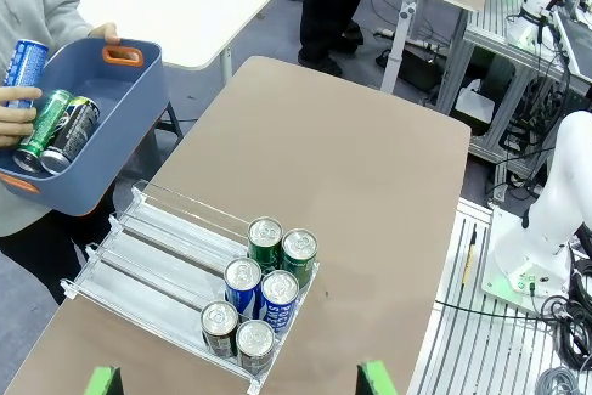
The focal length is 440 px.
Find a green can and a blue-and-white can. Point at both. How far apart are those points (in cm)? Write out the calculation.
Green can: pixel (300, 244), depth: about 62.4 cm
Blue-and-white can: pixel (243, 272), depth: about 60.3 cm
Difference across the image: about 9.0 cm
Depth difference = 62.4 - 60.3 = 2.1 cm
Total distance = sqrt(difference across the image^2 + depth difference^2) = sqrt(9.0^2 + 2.1^2) = 9.2 cm
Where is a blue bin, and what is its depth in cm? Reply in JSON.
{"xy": [95, 69], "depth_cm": 70.3}
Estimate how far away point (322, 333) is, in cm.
70.1
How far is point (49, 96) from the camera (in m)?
0.59
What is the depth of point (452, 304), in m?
0.87
